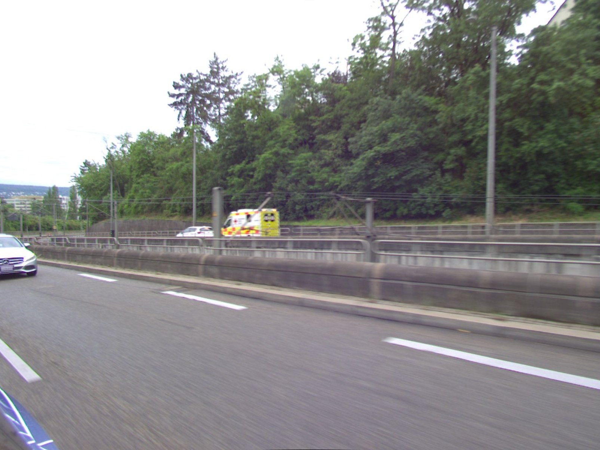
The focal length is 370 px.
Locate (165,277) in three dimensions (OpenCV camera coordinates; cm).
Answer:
(-362, 137, 1020)

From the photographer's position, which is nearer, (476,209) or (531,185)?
(531,185)

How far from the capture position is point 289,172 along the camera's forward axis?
1561 inches

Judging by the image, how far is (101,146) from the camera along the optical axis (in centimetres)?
7403

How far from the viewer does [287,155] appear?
36306 millimetres

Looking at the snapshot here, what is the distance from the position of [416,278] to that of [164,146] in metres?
65.2

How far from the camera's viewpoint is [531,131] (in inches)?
816

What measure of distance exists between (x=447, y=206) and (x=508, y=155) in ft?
16.2

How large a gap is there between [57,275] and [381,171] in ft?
64.7

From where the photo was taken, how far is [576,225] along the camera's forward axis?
1838 cm

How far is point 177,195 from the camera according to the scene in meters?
50.9

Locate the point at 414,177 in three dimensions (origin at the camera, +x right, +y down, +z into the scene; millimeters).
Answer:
(7933, -3154, 25552)

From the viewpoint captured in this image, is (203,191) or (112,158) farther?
(112,158)

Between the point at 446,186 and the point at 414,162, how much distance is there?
288 cm

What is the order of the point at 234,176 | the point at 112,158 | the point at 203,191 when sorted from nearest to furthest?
1. the point at 234,176
2. the point at 203,191
3. the point at 112,158

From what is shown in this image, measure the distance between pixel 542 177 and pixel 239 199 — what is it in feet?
88.4

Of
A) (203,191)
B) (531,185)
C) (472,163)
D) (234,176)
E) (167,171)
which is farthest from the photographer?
(167,171)

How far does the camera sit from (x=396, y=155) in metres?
29.6

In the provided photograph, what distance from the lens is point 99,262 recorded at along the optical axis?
14.4m

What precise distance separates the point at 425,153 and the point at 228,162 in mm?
23551

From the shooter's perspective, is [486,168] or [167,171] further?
[167,171]

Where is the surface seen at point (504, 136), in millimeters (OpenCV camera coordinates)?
(12021, -5047, 21529)

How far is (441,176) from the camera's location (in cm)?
2457
